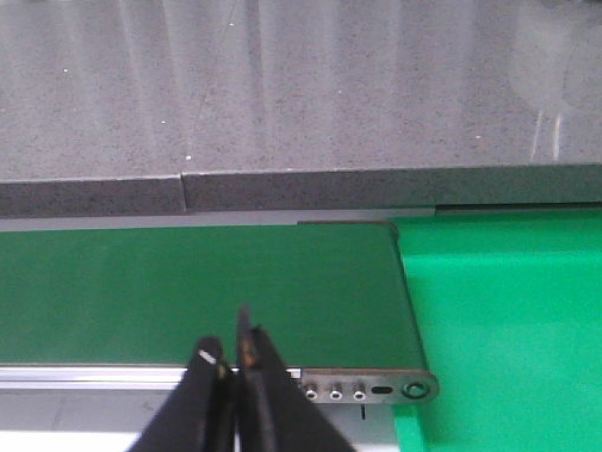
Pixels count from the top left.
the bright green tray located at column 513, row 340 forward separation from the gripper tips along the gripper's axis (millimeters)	295
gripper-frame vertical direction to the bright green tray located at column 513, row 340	down
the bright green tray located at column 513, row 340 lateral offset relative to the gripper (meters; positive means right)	+0.217
